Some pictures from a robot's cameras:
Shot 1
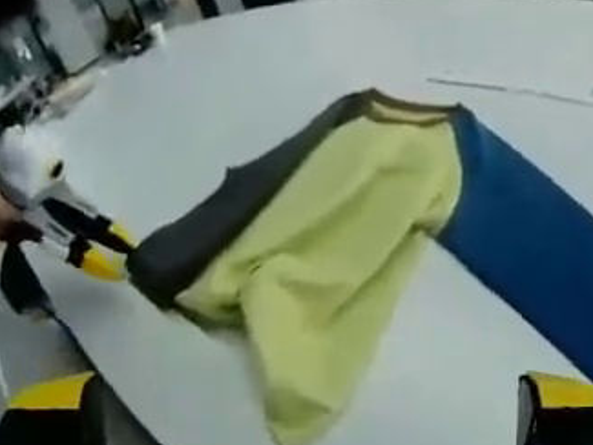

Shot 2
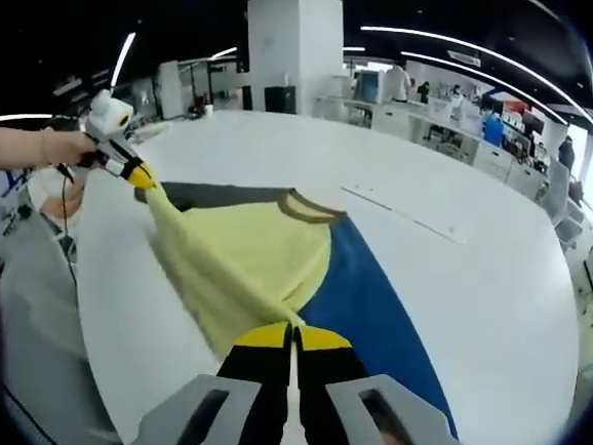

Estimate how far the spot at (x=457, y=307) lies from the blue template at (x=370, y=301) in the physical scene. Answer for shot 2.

roughly 13.5 cm

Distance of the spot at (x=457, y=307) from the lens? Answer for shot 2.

roughly 22.3 cm

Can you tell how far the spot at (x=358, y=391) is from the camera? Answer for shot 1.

roughly 25.3 cm

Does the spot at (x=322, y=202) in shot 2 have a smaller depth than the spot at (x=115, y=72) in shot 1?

yes

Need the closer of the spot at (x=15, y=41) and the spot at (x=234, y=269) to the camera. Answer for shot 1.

the spot at (x=234, y=269)

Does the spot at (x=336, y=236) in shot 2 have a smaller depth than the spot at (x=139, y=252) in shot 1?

yes

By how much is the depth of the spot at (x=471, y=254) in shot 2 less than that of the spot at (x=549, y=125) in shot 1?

8.8 cm

